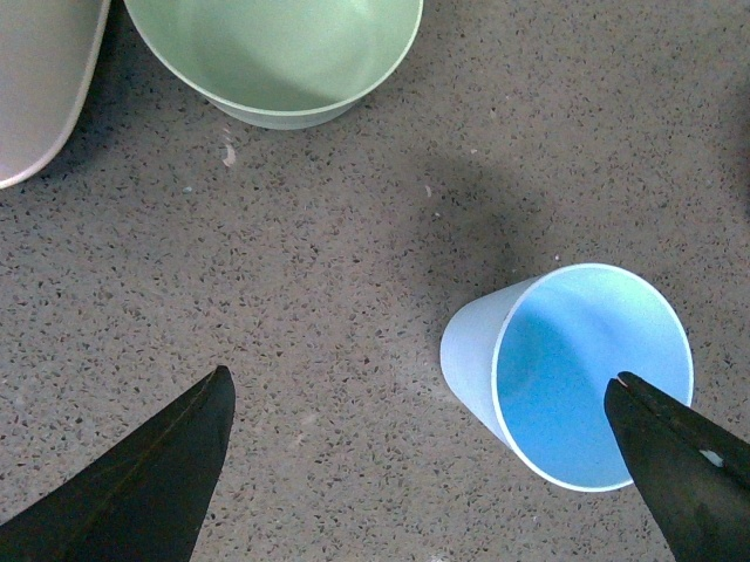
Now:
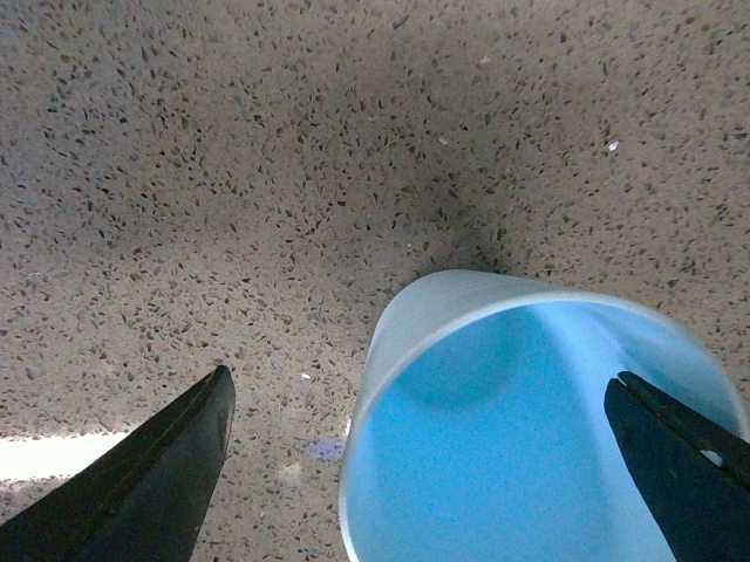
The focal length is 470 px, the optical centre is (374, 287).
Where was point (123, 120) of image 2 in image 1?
[364, 477]
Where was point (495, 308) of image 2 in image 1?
moved
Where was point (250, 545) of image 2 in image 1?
out of view
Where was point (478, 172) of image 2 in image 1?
[571, 541]
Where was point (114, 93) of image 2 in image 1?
[363, 459]
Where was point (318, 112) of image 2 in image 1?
[484, 490]
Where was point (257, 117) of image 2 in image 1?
[447, 488]
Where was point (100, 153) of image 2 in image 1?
[342, 496]
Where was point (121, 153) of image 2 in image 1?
[356, 499]
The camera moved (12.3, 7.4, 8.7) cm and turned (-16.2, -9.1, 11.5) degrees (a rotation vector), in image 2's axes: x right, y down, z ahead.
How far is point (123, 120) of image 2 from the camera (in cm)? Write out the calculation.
Match in image 1: (364, 477)
Lens distortion: small
Without the rotation = (364, 477) rotated by (16.2, 9.1, -11.5) degrees = (460, 328)
Disparity in x = 460 - 123 = 337 px
Pixels from centre = 460 - 374 = 86 px
Depth = (focal length · move right - pixels from centre · move ahead) / disparity = (470 · 12.3 - 86 · 8.7) / 337 = (5781 - 748.2) / 337 = 5032.8 / 337 = 14.9 cm
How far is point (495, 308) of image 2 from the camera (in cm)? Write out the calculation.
Match in image 1: it moved, so can't triangulate
Depth by eye ≈ 7.7 cm
